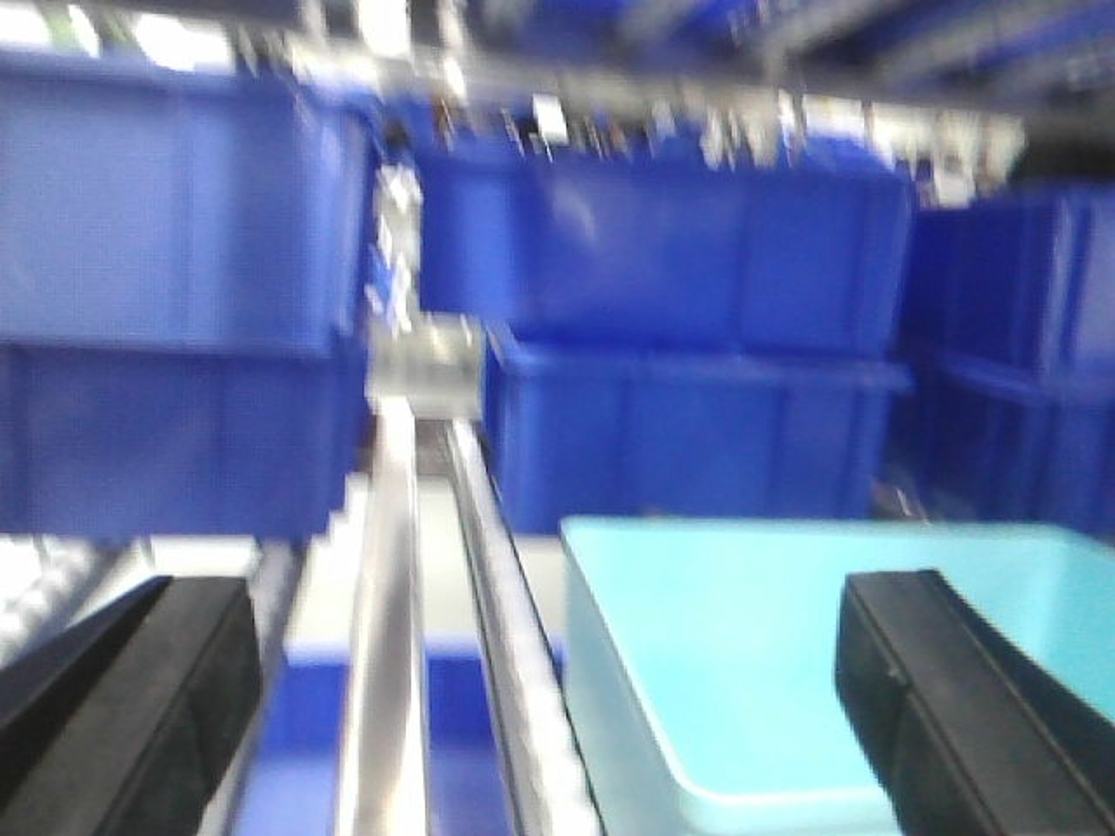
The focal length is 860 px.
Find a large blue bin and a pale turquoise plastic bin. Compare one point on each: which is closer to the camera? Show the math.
Large blue bin: at (570, 248), depth ≈ 75.0 cm
Pale turquoise plastic bin: at (709, 723), depth ≈ 48.7 cm
Comparison: 48.7 < 75.0
Closer: pale turquoise plastic bin
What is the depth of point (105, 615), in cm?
10.3
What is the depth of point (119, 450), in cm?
65.0
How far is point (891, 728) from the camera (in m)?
0.097
